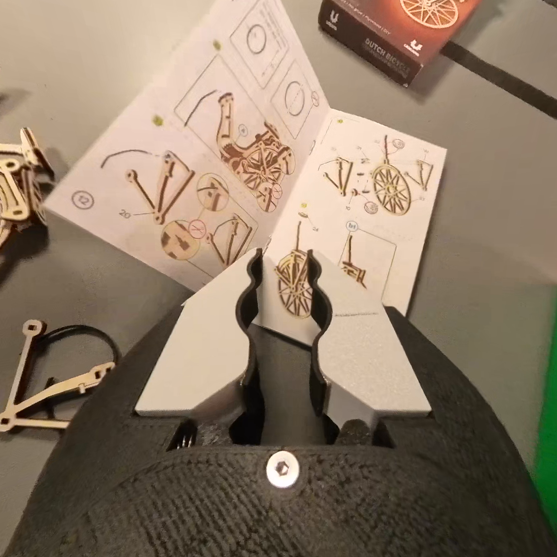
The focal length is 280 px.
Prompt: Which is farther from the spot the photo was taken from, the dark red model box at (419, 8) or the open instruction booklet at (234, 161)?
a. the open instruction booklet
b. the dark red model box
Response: b. the dark red model box

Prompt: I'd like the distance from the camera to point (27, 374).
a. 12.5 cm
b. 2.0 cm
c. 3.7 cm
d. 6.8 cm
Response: a. 12.5 cm

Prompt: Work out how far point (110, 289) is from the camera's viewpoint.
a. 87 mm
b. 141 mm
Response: b. 141 mm

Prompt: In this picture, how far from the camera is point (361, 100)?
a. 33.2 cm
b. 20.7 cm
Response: b. 20.7 cm

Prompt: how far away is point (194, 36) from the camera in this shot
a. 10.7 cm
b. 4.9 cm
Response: a. 10.7 cm

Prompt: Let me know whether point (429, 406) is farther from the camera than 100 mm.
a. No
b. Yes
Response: a. No

